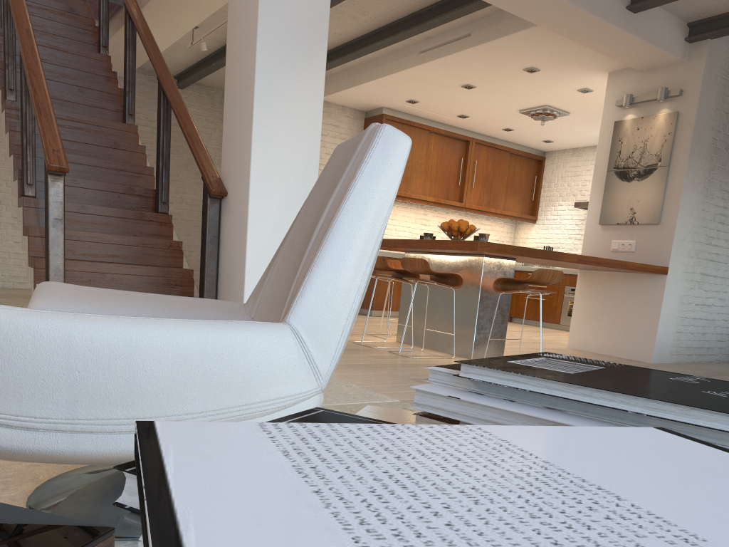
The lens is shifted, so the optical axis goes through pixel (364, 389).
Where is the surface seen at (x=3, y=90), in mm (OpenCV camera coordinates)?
(-2871, -2375, 4941)

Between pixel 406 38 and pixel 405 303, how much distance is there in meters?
2.66

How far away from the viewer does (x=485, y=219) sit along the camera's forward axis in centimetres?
1040

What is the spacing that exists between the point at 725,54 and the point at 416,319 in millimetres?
3706

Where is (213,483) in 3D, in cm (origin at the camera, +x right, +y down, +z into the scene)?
(-5, 3, 21)

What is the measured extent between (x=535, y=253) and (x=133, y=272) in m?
2.93

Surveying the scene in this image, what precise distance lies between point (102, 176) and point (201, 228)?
1440mm

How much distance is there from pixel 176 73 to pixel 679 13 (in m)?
6.23

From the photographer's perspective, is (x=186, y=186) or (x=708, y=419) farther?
(x=186, y=186)

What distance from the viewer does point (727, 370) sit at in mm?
6035

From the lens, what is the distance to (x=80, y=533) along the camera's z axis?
2.17 feet

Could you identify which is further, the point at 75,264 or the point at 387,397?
the point at 75,264

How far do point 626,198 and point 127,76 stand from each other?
4739mm

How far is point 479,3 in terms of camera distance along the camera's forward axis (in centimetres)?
518

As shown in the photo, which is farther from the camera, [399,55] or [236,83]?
[399,55]

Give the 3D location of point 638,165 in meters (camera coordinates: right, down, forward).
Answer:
(2.66, -2.17, 6.02)

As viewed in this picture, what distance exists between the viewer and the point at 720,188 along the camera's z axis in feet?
19.9

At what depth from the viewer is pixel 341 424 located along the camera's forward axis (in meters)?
0.30

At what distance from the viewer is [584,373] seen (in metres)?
0.50

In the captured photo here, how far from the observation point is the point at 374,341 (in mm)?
5701

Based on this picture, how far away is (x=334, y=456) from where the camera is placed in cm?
25

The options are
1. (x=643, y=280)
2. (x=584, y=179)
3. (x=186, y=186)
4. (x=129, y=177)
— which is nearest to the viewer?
(x=186, y=186)

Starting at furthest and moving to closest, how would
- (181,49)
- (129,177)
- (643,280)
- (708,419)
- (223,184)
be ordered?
(181,49), (643,280), (129,177), (223,184), (708,419)
